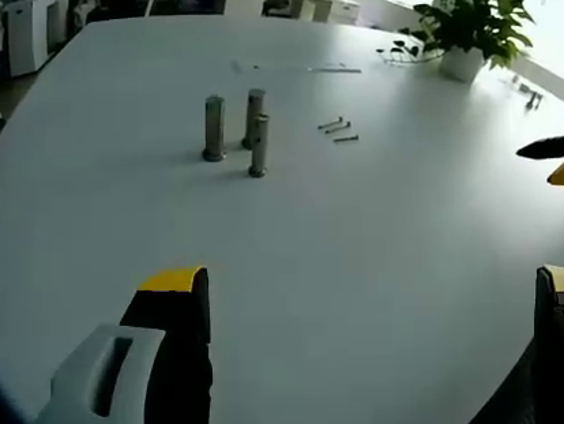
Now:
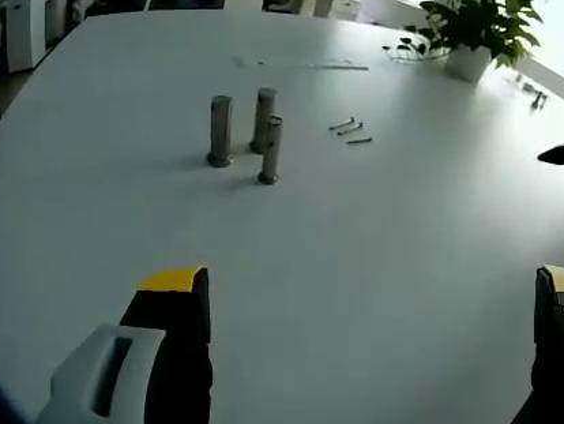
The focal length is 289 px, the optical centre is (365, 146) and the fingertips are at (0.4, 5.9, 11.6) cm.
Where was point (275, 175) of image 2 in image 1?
[264, 168]
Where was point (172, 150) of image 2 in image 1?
[168, 149]
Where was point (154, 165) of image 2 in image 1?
[153, 161]
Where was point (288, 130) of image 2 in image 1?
[273, 126]
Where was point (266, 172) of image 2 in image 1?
[255, 166]
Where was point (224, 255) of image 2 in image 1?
[217, 248]
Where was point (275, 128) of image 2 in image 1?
[262, 125]
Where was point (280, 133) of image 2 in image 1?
[266, 130]
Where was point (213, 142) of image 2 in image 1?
[207, 139]
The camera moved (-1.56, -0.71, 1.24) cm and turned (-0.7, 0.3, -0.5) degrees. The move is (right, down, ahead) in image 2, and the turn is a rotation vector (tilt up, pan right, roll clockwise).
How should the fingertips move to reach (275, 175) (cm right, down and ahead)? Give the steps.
Same point in image 1: (264, 168)
Lens distortion: too large to triangulate
Depth by eye ≈ 25.5 cm
Right of the camera ≈ -8.2 cm
Down from the camera ≈ 2.6 cm
Offset = (right, down, depth) - fingertips = (-8.2, 2.6, 25.5) - (0.4, 5.9, 11.6) = (-8.6, -3.3, 13.9) cm
Is that point where the fingertips would close? no
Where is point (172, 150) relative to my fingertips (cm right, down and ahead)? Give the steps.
Same point in image 1: (168, 149)
Lens distortion: too large to triangulate
Depth by eye ≈ 24.1 cm
Right of the camera ≈ -19.3 cm
Down from the camera ≈ 0.4 cm
Offset = (right, down, depth) - fingertips = (-19.3, 0.4, 24.1) - (0.4, 5.9, 11.6) = (-19.7, -5.5, 12.5) cm
Is that point where the fingertips would close? no
